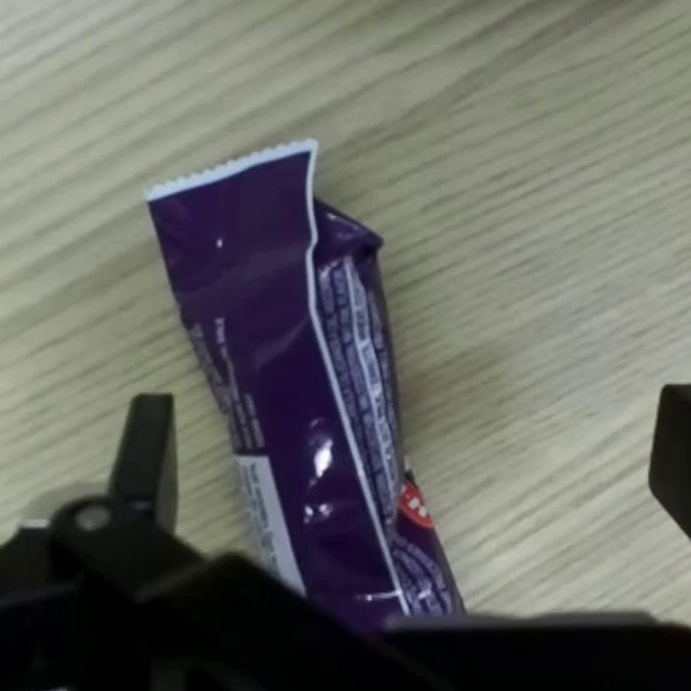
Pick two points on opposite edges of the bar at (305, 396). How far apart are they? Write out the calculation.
Physical span ≈ 3.4 cm
Opposite edges: (225, 420), (394, 370)
Span in pixels = √((394 - 225)² + (420 - 370)²) = 176 px
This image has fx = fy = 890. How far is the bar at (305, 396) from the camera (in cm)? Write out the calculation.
Depth = focal length · physical span / span in pixels = 890 · 3.4 / 176 = 17.2 cm
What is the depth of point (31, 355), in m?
0.19
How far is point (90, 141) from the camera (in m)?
0.19
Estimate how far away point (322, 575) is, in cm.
17.2
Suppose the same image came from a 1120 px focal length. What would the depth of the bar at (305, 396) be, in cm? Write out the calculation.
Depth = focal length · physical span / span in pixels = 1120 · 3.4 / 176 = 21.6 cm
